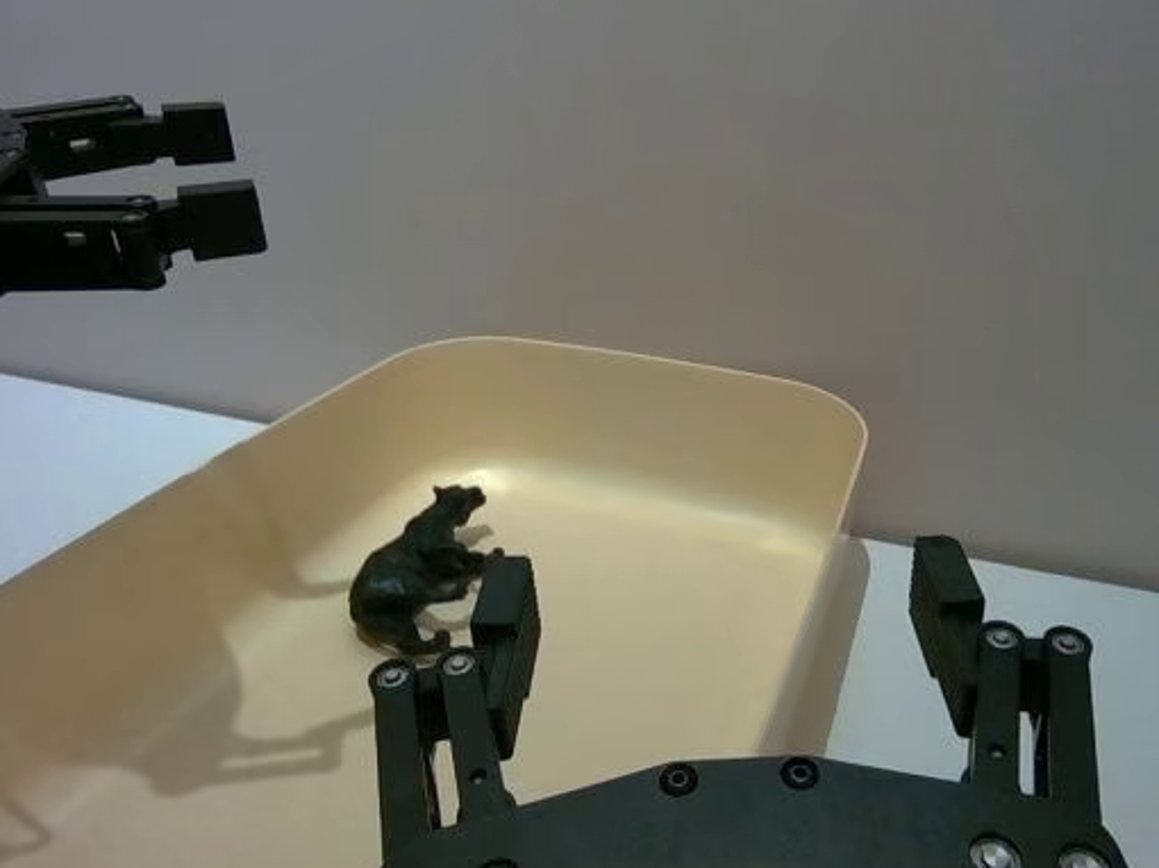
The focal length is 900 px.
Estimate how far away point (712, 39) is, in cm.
38.1
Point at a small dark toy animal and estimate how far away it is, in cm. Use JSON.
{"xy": [423, 573], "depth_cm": 38.6}
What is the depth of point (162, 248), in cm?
21.7
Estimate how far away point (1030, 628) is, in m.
0.401
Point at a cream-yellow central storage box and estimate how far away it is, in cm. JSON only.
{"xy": [662, 364], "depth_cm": 44.6}
